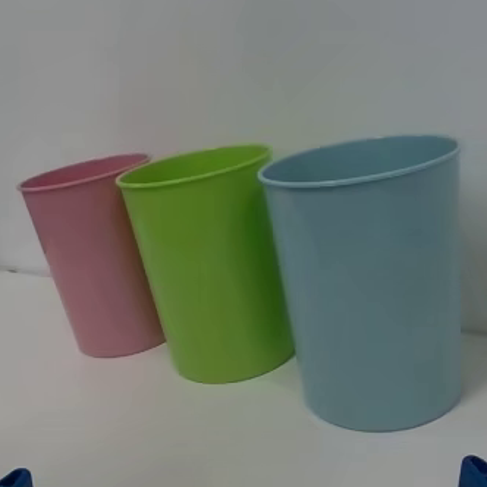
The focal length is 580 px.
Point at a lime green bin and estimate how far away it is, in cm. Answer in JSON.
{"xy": [207, 263], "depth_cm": 55.8}
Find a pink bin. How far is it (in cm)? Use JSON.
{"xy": [91, 267], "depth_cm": 67.3}
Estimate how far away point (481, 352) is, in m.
0.58
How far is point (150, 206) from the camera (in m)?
0.54
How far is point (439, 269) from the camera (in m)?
0.45
